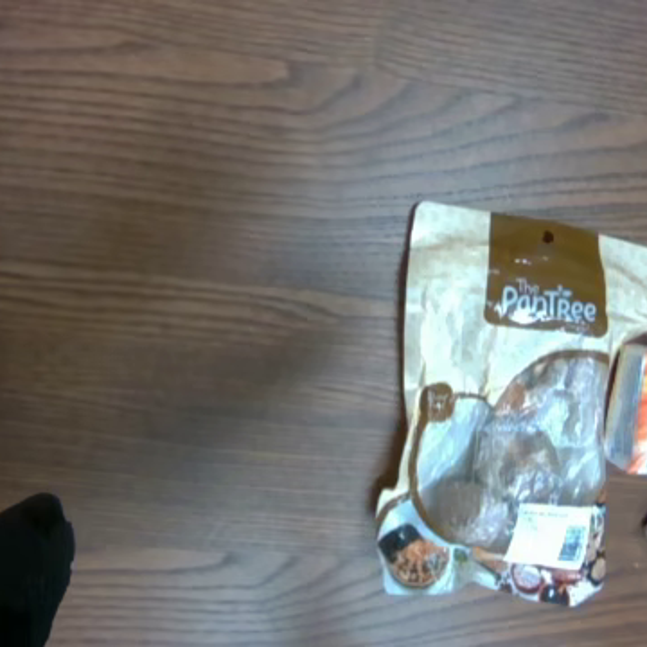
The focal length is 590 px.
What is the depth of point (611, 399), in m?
0.346
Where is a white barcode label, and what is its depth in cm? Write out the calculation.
Location: (550, 532)
Opposite edges: (545, 565), (553, 506)
Apparent size = sqrt((553 - 545)^2 + (565 - 506)^2) = 60 px
Real size ≈ 3.5 cm
Distance = focal length * real size / apparent size = 590 * 3.5 / 60 = 34.4 cm
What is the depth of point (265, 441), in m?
0.342
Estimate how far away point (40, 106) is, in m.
0.304
